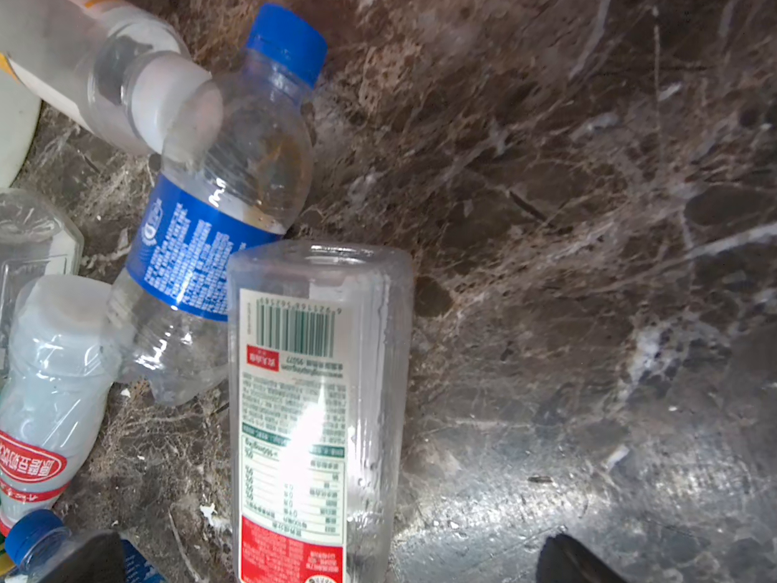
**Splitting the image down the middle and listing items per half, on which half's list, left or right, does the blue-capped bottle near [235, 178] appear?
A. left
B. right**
A.

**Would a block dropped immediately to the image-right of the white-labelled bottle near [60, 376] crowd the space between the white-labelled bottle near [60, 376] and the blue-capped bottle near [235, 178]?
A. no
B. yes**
B.

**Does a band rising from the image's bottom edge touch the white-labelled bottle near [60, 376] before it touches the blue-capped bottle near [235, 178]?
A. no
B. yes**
B.

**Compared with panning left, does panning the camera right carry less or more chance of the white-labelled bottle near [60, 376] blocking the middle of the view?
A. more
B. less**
B.

